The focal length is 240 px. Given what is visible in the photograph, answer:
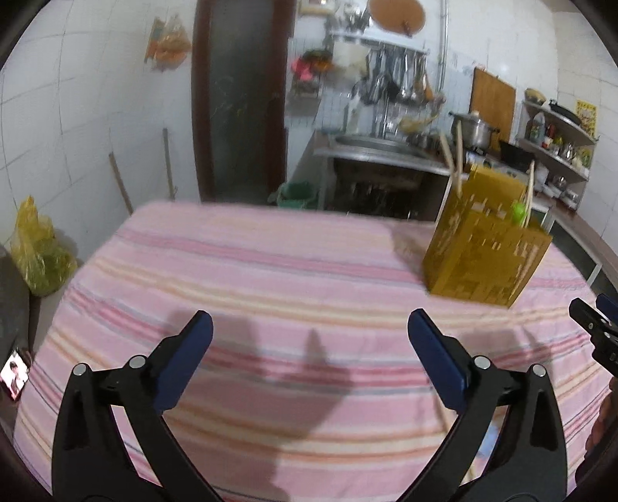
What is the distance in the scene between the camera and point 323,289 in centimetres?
27.3

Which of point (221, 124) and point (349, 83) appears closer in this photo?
point (349, 83)

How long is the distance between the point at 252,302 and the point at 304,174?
4.525 ft

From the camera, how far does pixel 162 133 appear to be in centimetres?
130.7

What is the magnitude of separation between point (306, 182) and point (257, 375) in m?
1.46

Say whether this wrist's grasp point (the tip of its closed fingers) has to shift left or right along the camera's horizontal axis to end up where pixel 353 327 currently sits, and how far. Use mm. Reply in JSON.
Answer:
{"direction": "right", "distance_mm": 46}

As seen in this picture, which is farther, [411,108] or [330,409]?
[411,108]

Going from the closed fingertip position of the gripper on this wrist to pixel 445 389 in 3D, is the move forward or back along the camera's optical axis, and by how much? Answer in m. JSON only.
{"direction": "back", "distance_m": 0.066}

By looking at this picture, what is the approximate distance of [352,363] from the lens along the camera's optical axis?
0.20 meters

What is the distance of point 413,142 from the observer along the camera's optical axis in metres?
1.27

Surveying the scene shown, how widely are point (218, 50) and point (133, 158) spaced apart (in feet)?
2.80

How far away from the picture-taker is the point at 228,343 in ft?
0.67

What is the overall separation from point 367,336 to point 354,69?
4.311 ft

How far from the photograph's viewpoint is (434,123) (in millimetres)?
1240

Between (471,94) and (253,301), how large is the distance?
1802 mm

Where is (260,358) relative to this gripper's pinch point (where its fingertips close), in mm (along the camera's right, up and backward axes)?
(-44, -68, -66)

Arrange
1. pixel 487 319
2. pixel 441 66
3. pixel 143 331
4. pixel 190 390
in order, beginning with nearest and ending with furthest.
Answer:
pixel 190 390, pixel 143 331, pixel 487 319, pixel 441 66

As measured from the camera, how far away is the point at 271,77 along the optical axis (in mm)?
1170

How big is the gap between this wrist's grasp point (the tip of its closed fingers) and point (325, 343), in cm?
10.5

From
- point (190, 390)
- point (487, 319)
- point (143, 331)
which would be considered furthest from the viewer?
point (487, 319)

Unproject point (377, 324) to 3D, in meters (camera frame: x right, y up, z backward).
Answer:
(0.072, -0.083, -0.236)

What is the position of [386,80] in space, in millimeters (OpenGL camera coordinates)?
(421, 901, -1018)

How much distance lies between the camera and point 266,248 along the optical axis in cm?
32.6

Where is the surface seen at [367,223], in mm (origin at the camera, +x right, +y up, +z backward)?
(100, 39, -400)

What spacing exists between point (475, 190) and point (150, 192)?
1.68 metres

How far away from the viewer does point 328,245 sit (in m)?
0.34

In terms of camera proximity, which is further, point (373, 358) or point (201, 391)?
point (373, 358)
